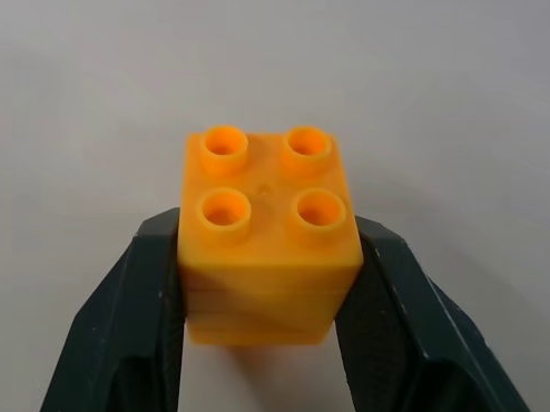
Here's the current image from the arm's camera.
Would you mind estimating how wide the orange block is in centimeters?
=> About 3.1 cm.
Tell me the actual length of the orange block. Use centimeters.
=> About 4.4 cm.
Range to the orange block in centimeters?
=> About 7.6 cm.
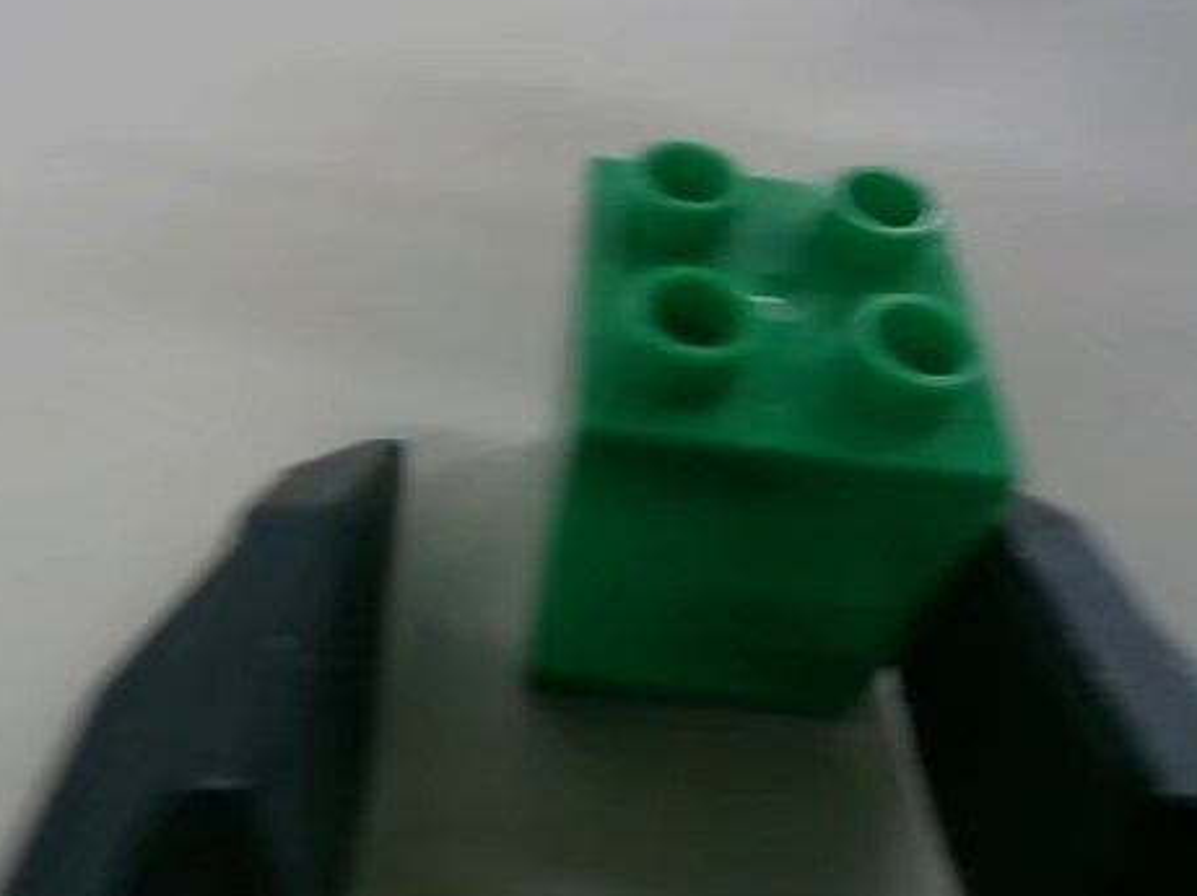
Would you mind estimating how wide the green cube is in centimeters?
=> About 3.1 cm.
Tell me the actual length of the green cube. Use centimeters.
=> About 4.6 cm.
Range to the green cube in centimeters?
=> About 7.1 cm.
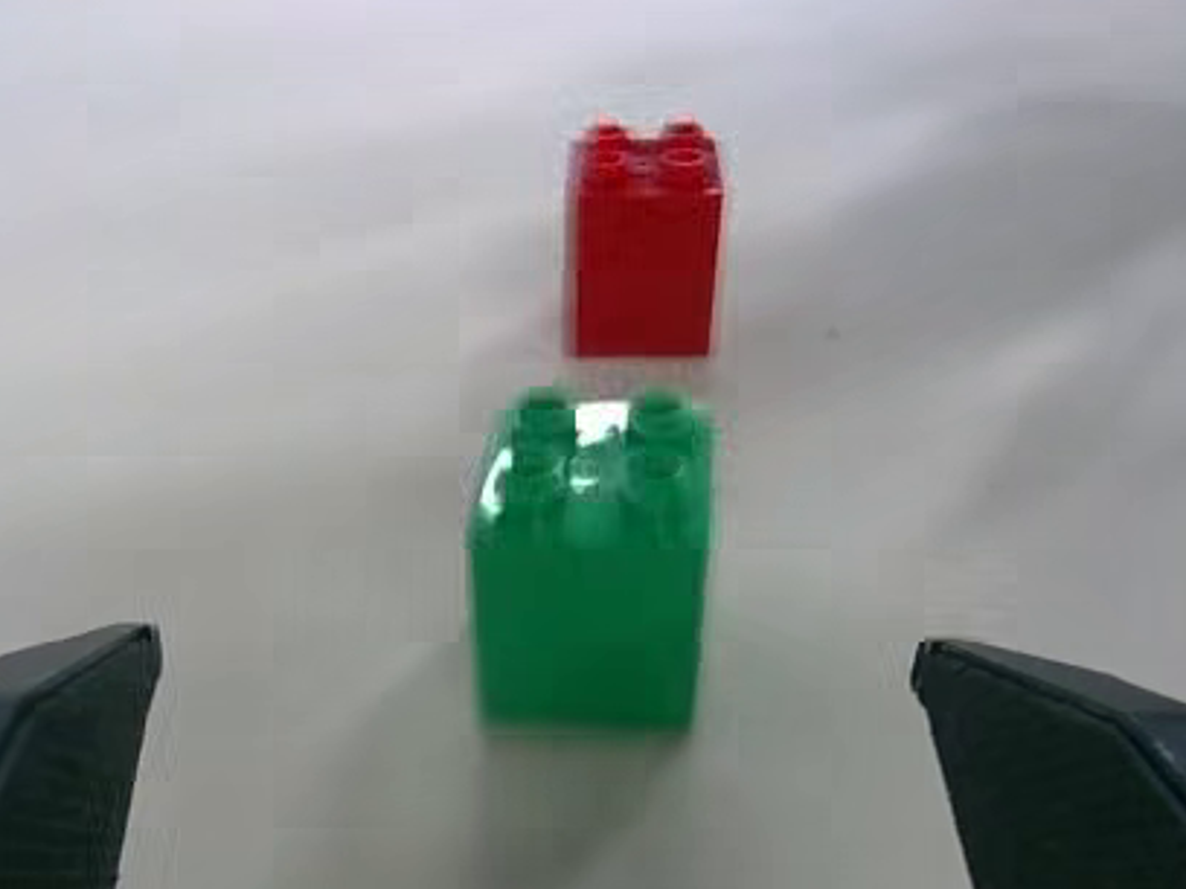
Would you mind estimating how wide the red cube at (649, 242) is in centimeters?
=> About 3.2 cm.
Tell me the actual length of the red cube at (649, 242). Use centimeters.
=> About 5.1 cm.
Range to the green cube at (594, 565) in centimeters?
=> About 16.0 cm.
